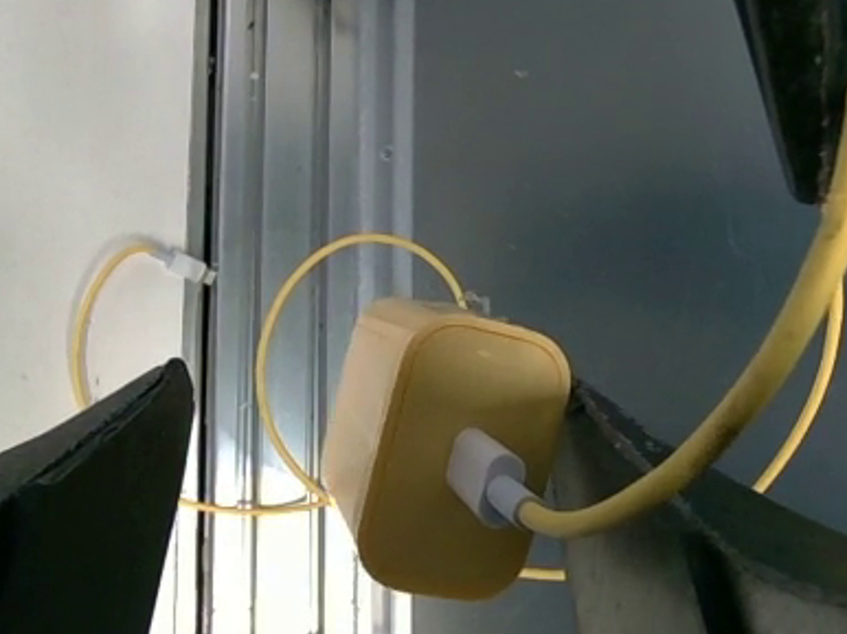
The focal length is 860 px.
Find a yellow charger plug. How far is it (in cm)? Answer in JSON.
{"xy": [444, 448], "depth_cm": 12.5}
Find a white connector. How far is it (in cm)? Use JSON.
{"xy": [483, 477], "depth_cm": 11.6}
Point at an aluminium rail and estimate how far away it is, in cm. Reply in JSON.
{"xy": [297, 86], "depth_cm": 38.6}
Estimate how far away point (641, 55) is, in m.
0.453
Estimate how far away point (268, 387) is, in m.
0.368
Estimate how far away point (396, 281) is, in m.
0.392
